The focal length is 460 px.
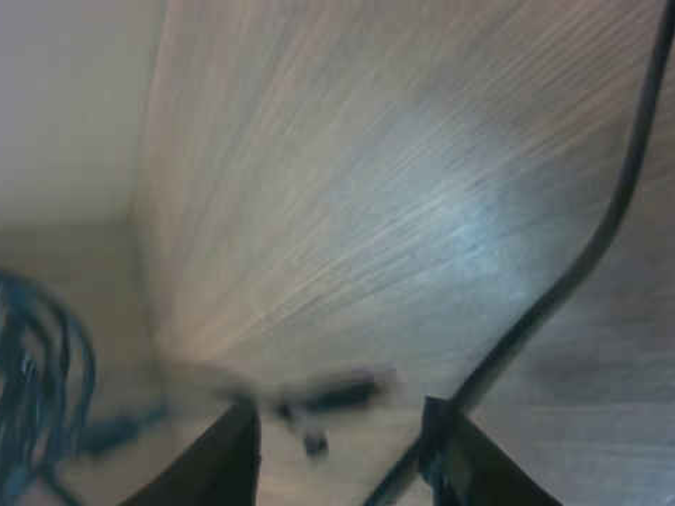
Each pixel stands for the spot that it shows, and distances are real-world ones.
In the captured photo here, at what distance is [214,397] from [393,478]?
37.4 centimetres

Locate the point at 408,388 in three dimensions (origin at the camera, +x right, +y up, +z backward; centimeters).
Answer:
(3.7, -7.1, -23.8)

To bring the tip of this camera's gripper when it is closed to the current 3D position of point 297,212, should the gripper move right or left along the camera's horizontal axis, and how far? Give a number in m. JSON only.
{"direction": "left", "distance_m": 0.029}

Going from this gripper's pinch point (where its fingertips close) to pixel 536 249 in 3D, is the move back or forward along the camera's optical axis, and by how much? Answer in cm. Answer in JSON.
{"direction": "forward", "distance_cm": 6.8}

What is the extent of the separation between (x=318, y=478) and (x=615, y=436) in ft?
0.833

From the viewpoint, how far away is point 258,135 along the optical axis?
1.158ft

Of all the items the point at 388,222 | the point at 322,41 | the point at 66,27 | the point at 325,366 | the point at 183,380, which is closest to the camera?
the point at 388,222

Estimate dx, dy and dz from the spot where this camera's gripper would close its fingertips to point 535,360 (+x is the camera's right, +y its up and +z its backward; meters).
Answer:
(0.073, -0.006, -0.075)

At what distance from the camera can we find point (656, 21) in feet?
0.398

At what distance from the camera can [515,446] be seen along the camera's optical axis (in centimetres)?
18.3

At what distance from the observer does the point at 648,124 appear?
0.126 meters

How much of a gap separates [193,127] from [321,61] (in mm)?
274

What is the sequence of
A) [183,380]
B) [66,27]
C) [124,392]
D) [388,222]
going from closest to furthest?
[388,222] → [66,27] → [183,380] → [124,392]

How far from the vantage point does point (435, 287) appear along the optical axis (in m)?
0.209

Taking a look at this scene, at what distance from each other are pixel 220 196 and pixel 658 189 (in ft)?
1.257

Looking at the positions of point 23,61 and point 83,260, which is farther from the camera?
point 83,260

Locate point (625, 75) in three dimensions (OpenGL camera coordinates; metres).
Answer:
(0.084, 0.052, -0.130)

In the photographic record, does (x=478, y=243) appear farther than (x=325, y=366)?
No

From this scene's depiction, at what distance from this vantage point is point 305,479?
37.0cm

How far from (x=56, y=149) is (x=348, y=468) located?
2.221 feet

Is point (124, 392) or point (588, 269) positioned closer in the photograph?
point (588, 269)

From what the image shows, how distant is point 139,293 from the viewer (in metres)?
0.989

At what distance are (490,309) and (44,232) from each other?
100.3cm

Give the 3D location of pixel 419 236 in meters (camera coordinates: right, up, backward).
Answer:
(0.039, 0.008, -0.214)

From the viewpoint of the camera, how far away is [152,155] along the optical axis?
2.259ft

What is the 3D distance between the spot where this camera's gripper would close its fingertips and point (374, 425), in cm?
18.8

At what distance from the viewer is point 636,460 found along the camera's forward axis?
5.60 inches
